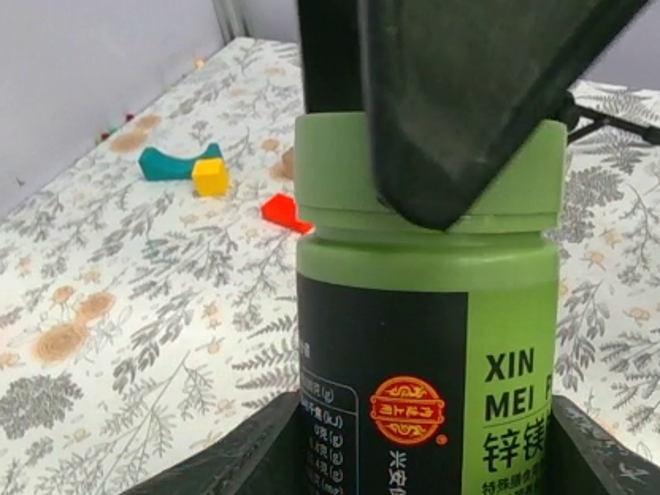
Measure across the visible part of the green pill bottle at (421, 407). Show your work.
Physical span ~ 4.4 cm
Edges: (302, 402), (547, 414)
Span in the image = sqrt((547 - 302)**2 + (414 - 402)**2) = 245 px
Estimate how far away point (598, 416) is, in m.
0.445
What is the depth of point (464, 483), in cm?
11.5
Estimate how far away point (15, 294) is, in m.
0.575
